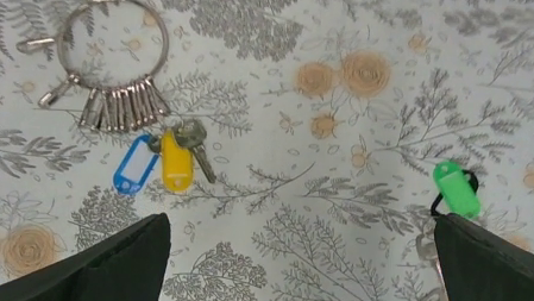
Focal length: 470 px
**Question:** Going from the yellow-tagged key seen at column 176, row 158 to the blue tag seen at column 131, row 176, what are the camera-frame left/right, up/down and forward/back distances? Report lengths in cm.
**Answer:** left by 3.4 centimeters, down by 1.3 centimeters, back by 0.0 centimeters

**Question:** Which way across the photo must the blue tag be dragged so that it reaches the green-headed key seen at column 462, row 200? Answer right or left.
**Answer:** right

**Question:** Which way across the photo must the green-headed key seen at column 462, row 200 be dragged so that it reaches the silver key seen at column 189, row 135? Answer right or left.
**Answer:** left

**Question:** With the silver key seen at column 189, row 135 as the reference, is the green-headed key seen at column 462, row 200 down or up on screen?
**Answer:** down

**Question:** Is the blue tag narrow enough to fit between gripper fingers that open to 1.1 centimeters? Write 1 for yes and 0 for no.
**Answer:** 0

